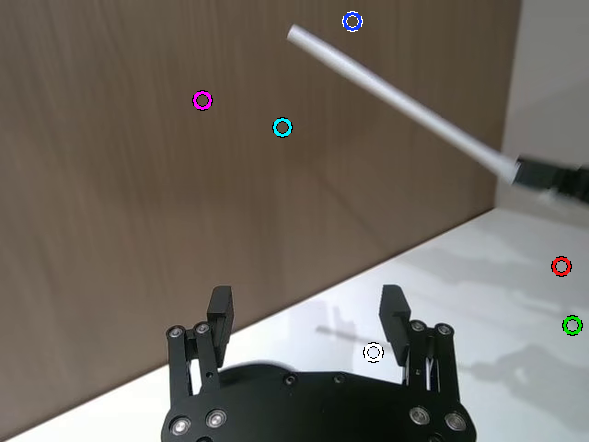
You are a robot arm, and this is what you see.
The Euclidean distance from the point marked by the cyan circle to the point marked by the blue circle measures 154 mm.
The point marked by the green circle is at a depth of 418 mm.
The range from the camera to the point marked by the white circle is 401 mm.
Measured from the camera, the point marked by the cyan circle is 408 mm away.
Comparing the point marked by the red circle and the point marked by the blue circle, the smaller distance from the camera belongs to the point marked by the blue circle.
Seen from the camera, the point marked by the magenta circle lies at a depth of 349 mm.
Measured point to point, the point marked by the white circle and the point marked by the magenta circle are 320 mm apart.
